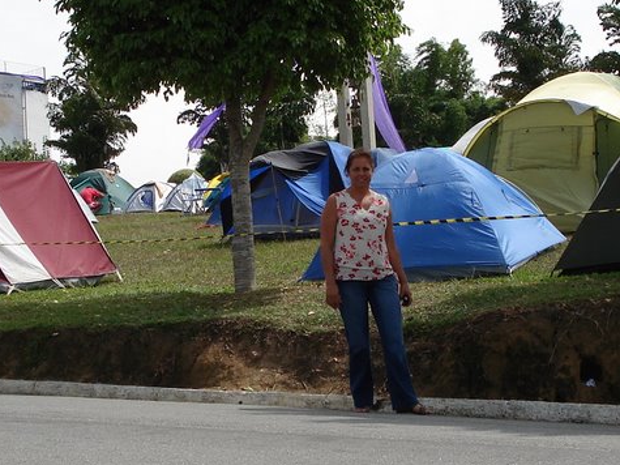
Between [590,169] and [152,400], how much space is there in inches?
462

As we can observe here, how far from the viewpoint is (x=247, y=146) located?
45.6 feet

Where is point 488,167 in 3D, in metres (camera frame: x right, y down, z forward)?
(3.33, -1.20, 20.84)

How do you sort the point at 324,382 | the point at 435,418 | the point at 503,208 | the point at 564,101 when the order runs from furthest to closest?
the point at 564,101, the point at 503,208, the point at 324,382, the point at 435,418

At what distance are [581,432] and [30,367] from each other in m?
6.74

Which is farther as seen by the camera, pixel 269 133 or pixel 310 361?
pixel 269 133

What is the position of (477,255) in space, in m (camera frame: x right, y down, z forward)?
(2.16, 0.30, 14.44)

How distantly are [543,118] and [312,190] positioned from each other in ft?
15.2

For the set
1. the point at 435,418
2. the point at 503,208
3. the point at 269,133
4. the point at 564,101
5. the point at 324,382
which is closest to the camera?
the point at 435,418

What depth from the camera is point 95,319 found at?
12.7 meters

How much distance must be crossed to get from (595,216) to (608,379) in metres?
3.45

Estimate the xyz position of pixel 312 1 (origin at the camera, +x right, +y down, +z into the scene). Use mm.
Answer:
(26, -2633, 12732)

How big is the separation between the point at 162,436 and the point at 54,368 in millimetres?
4929

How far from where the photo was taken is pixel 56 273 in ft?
56.9

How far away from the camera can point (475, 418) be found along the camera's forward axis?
347 inches

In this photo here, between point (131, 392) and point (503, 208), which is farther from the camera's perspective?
point (503, 208)

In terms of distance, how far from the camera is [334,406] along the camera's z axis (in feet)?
31.8

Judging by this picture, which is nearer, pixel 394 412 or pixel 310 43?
pixel 394 412

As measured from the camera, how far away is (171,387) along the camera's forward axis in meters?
11.3

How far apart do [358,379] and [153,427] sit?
71.5 inches

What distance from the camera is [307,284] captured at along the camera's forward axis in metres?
14.1

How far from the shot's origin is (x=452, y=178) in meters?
15.5

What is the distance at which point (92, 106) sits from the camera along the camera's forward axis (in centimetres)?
6304
